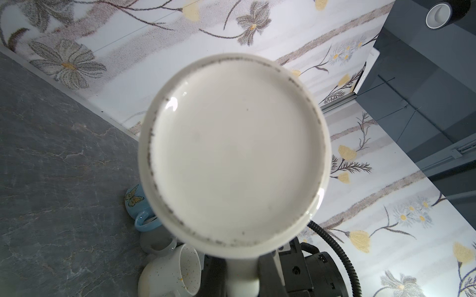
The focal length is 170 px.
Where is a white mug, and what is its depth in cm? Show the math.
Pixel: (235, 140)
Endpoints: (150, 106), (309, 219)
Size in pixels = √((309 − 150)² + (219 − 106)²) = 195 px
Real size ≈ 7.1 cm
Distance = focal length × real size ÷ size in pixels = 170 × 7.1 ÷ 195 = 6.2 cm
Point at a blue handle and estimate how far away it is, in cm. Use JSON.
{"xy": [146, 213], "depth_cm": 36.4}
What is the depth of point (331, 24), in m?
0.521
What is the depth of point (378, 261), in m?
0.604
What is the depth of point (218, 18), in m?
0.395
